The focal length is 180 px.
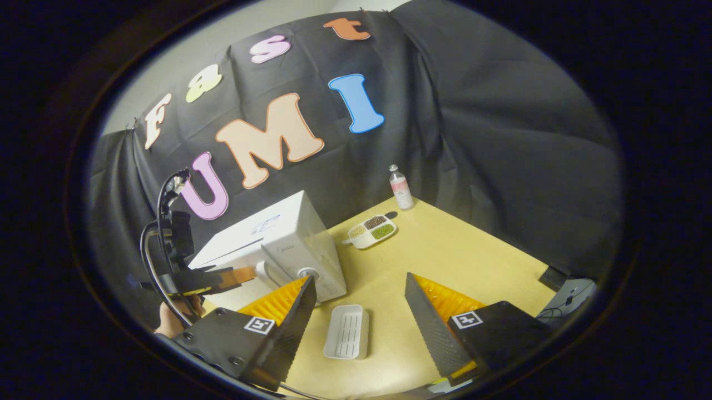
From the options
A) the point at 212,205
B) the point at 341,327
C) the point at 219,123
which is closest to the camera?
the point at 341,327

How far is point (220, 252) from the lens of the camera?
1.076ft

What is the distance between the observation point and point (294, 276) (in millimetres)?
330

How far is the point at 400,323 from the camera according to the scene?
27.2 centimetres

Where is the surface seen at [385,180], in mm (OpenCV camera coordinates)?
(128, -117, 755)

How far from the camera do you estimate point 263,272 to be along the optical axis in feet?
0.894

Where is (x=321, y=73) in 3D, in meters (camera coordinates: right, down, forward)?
(-0.140, -0.596, 0.511)

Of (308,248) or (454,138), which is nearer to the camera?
(308,248)

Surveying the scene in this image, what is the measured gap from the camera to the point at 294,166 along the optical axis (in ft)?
2.091

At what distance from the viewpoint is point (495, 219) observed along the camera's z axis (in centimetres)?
69.4

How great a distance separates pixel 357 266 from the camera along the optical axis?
488mm

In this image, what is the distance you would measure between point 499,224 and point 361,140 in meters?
0.811

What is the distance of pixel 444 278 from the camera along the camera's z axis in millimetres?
333

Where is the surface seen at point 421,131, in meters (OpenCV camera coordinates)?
(0.307, -0.386, 0.733)

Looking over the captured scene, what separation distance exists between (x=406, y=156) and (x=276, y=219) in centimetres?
61.2

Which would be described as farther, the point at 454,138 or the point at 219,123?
the point at 454,138

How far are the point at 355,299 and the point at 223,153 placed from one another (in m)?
0.730

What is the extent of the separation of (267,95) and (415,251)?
0.797 m

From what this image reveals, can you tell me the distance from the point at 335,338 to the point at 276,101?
2.735 feet

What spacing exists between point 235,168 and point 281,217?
402mm

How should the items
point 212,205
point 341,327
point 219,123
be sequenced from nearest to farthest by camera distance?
point 341,327
point 219,123
point 212,205

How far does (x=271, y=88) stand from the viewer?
484mm

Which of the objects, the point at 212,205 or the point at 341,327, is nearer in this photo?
the point at 341,327
